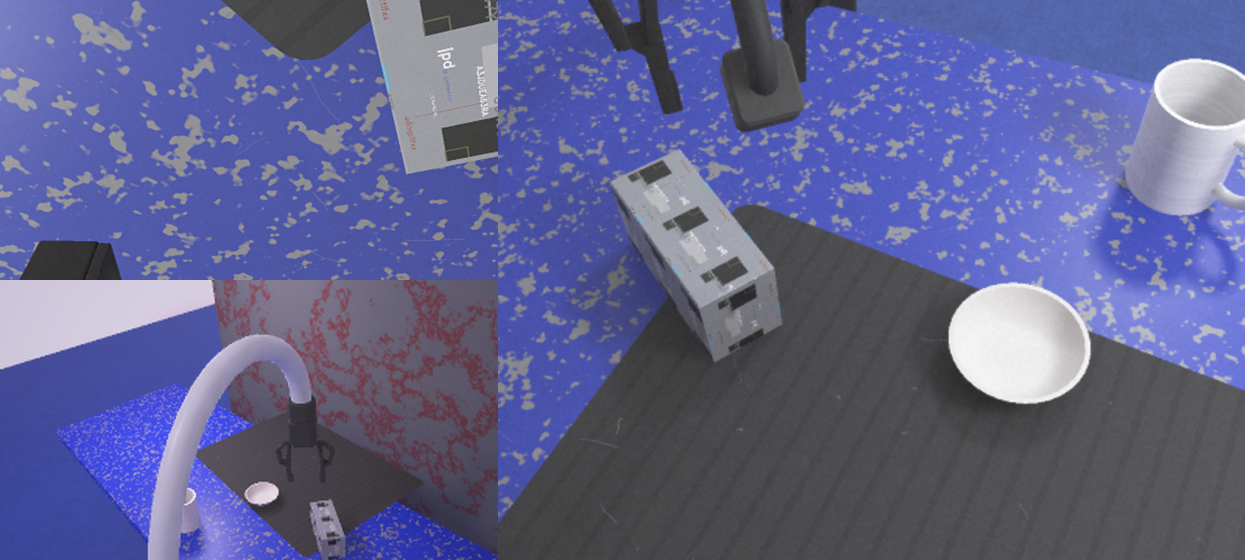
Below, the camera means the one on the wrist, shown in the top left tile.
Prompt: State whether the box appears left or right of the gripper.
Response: right

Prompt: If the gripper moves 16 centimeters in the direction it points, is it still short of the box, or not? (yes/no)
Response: no

